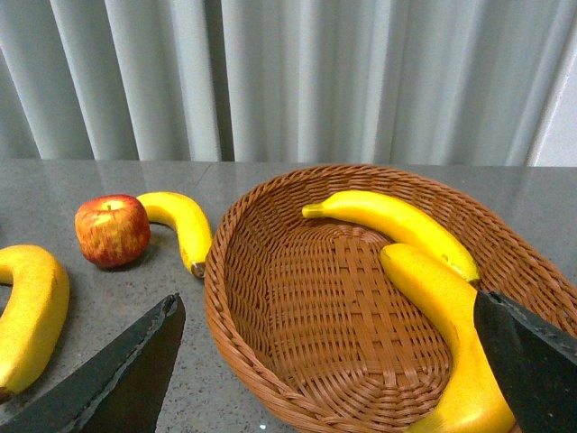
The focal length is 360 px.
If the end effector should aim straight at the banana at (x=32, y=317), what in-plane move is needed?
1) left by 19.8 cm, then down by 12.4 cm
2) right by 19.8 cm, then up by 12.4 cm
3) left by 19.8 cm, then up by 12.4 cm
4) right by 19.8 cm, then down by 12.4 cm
1
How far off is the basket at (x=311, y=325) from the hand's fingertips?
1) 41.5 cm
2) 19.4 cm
2
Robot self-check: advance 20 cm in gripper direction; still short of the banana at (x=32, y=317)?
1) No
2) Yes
1
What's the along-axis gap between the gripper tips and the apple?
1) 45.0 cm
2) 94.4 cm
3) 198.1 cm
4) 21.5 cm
4
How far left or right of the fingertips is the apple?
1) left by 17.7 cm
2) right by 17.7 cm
1
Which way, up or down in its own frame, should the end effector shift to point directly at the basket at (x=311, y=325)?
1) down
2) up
1
